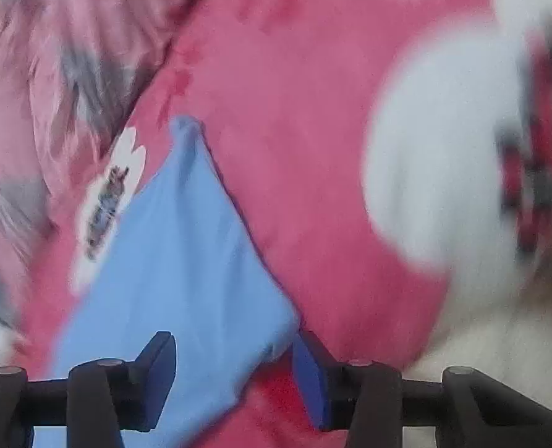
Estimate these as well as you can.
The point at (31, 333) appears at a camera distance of 75 centimetres.
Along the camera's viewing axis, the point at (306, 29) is 33 centimetres out.
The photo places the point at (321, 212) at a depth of 23 centimetres.
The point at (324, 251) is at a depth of 22 centimetres.
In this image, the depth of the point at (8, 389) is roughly 8 centimetres.
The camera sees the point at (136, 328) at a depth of 34 centimetres.
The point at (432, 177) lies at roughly 19 centimetres from the camera.
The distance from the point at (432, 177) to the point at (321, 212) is 7 centimetres.
